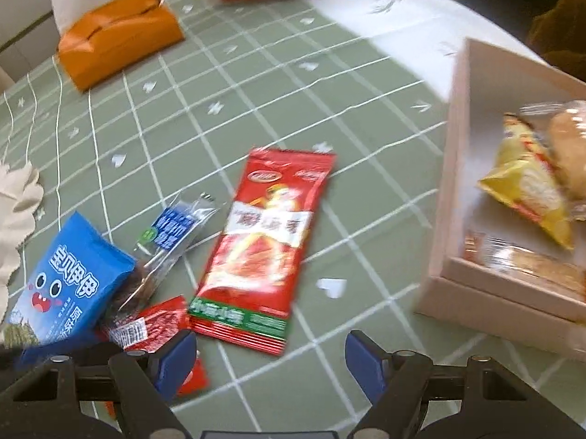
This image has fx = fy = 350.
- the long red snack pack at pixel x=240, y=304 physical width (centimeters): 5.5
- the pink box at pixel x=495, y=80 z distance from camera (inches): 7.9
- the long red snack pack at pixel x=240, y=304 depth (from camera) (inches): 8.0
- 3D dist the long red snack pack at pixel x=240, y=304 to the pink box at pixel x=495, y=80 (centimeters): 25.4
